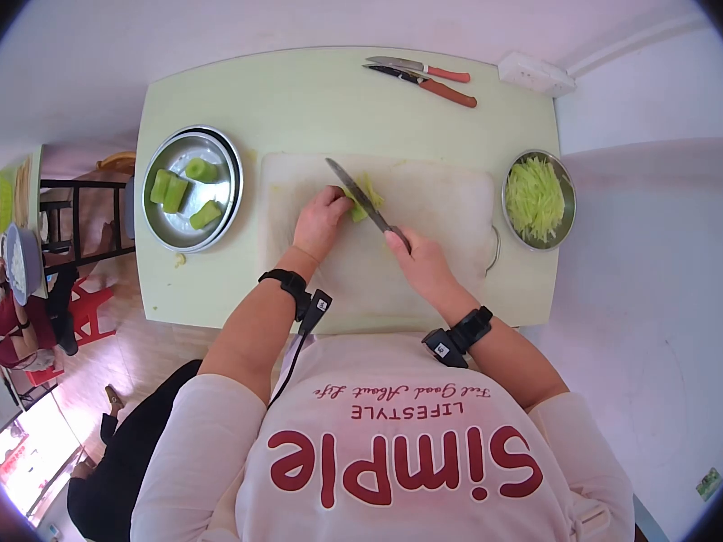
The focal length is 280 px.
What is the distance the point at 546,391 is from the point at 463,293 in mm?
176

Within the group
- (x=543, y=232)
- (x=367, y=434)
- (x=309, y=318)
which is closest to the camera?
(x=367, y=434)

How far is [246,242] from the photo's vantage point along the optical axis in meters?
0.49

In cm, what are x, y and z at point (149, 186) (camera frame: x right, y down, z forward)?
(-44.0, -17.1, 43.0)

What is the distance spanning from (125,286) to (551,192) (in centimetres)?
185.8

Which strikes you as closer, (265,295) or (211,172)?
(265,295)

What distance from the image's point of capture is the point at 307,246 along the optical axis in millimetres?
426

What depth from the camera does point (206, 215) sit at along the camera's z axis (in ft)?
1.50

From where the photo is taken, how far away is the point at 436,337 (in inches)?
13.76

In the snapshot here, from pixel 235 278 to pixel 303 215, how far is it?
0.20 metres

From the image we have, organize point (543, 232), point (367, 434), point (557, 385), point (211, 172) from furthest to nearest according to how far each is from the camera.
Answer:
point (543, 232), point (211, 172), point (557, 385), point (367, 434)

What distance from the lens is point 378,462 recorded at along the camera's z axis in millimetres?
176

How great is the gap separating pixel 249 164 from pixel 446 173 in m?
0.37

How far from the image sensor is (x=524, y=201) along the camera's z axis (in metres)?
0.46

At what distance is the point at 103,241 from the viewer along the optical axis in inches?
40.71

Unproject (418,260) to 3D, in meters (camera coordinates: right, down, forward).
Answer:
(0.077, -0.013, 0.372)

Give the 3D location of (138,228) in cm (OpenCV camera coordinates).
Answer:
(-51.8, -9.4, 48.3)

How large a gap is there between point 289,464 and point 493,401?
0.17 m

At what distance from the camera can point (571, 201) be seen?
46.6 centimetres

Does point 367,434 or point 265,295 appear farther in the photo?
point 265,295

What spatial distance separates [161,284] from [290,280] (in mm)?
377

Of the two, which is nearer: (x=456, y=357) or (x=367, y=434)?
(x=367, y=434)

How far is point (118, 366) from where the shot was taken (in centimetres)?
124.0
